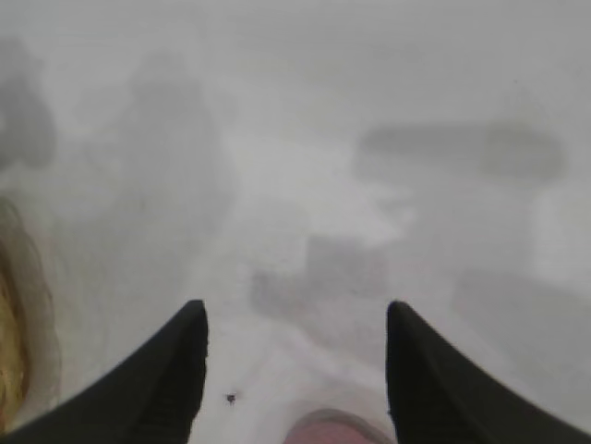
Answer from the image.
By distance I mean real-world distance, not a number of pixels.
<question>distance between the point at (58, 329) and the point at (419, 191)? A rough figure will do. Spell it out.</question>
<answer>Twenty-one centimetres</answer>
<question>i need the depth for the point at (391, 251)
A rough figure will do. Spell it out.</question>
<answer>Twenty-one centimetres</answer>
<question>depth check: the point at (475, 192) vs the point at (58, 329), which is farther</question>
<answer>The point at (58, 329)</answer>
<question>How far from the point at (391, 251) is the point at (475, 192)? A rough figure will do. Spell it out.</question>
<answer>Four centimetres</answer>
